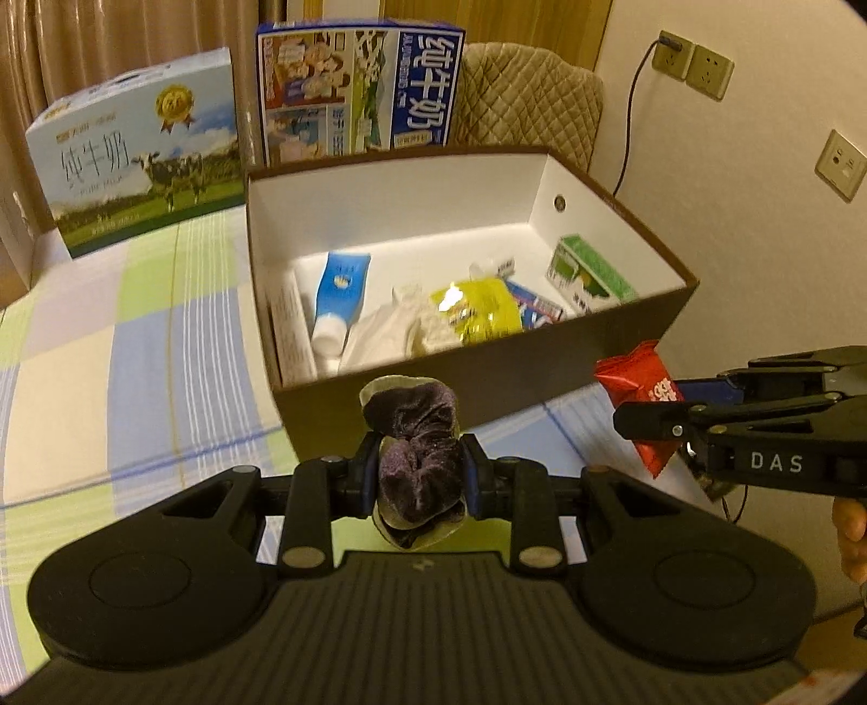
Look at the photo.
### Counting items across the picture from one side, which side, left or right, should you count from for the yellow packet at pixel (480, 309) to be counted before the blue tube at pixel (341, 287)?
Right.

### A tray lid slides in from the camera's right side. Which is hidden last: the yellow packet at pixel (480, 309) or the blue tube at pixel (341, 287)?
The blue tube.

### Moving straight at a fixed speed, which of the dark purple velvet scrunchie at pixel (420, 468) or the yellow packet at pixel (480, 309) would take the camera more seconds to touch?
The yellow packet.

